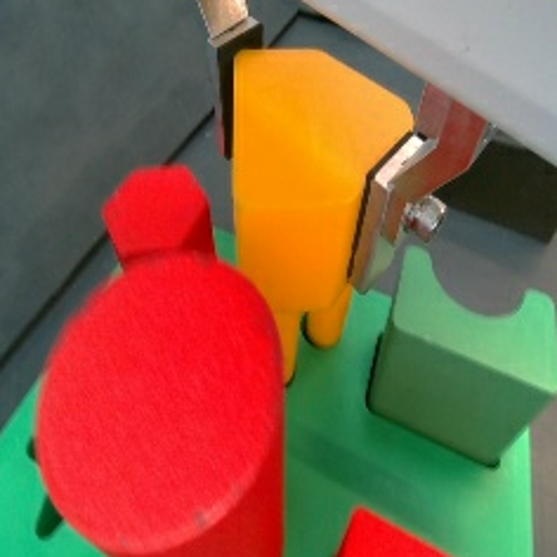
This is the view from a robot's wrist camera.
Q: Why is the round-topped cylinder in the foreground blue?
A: It isn't blue; it's red.
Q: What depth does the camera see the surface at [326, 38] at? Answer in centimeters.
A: about 49.0 cm
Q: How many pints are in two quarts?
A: There are four pints in two quarts.
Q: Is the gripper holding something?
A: Yes, it is.
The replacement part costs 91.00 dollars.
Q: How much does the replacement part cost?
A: The replacement part costs 91.00 dollars.
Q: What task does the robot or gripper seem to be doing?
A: It seems to be placing a pronged orange block into a green board or lifting it out.
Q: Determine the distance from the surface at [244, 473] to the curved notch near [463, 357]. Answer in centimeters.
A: about 10.3 cm
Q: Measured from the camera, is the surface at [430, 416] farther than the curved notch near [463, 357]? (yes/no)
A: yes
